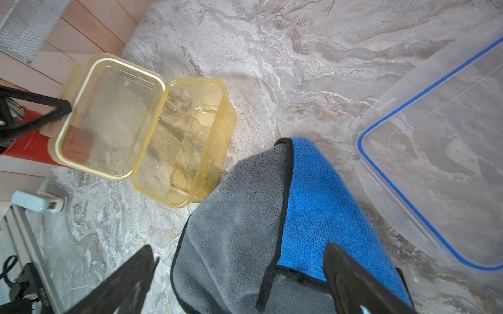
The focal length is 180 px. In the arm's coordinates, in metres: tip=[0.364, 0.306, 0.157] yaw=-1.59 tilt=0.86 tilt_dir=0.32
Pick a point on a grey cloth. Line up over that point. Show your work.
Grey cloth: pixel (224, 254)
Going straight down, the gripper lands at: (276, 239)
Gap right in the picture ≈ -0.065 m
Gap up in the picture ≈ -0.018 m
Picture right, in the arm's axes = (cos(yaw), sin(yaw)) = (cos(-1.59), sin(-1.59)) = (-0.019, -1.000)
Picture up, in the arm's axes = (-sin(yaw), cos(yaw)) = (1.000, -0.019)
Move = gap right × picture right + gap up × picture up = -0.065 × (-0.019, -1.000) + (-0.018) × (1.000, -0.019) = (-0.017, 0.065) m
Target = tip + move = (0.364, 0.306) + (-0.017, 0.065) = (0.347, 0.371) m
Length of the move = √((-0.017)² + 0.065²) = 0.067 m
Lined up to begin with (within 0.02 m)? 0.067 ≥ 0.02, so no
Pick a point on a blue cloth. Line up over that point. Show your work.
Blue cloth: pixel (325, 216)
Going straight down, the gripper lands at: (276, 239)
Gap right in the picture ≈ 0.049 m
Gap up in the picture ≈ 0.021 m
Picture right, in the arm's axes = (cos(yaw), sin(yaw)) = (cos(-1.59), sin(-1.59)) = (-0.019, -1.000)
Picture up, in the arm's axes = (-sin(yaw), cos(yaw)) = (1.000, -0.019)
Move = gap right × picture right + gap up × picture up = 0.049 × (-0.019, -1.000) + 0.021 × (1.000, -0.019) = (0.020, -0.049) m
Target = tip + move = (0.364, 0.306) + (0.020, -0.049) = (0.384, 0.257) m
Length of the move = √(0.020² + (-0.049)²) = 0.053 m
Lined up to begin with (within 0.02 m)? 0.053 ≥ 0.02, so no
